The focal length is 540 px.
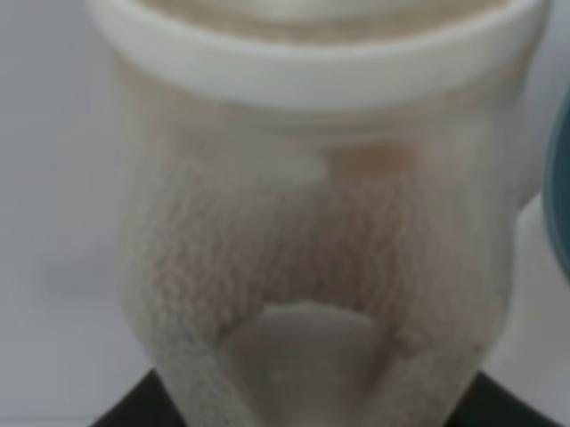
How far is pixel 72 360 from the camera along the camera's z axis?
207 millimetres

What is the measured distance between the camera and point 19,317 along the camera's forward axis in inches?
8.07

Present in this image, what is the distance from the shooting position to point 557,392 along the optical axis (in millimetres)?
144

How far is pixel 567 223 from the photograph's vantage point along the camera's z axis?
0.139m

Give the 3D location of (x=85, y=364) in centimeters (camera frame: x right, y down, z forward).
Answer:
(-7.5, 5.9, 20.7)

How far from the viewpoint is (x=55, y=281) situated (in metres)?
0.200

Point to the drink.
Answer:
(370, 161)

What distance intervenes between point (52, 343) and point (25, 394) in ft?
0.080

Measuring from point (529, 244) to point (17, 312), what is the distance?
17.8 centimetres

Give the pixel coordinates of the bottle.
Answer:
(311, 221)

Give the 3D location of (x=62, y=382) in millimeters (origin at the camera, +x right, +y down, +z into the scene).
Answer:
(-85, 66, 211)

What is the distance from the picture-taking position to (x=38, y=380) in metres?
0.210

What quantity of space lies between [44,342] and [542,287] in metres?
0.175

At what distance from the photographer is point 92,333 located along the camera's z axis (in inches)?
8.11

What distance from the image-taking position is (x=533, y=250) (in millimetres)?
153
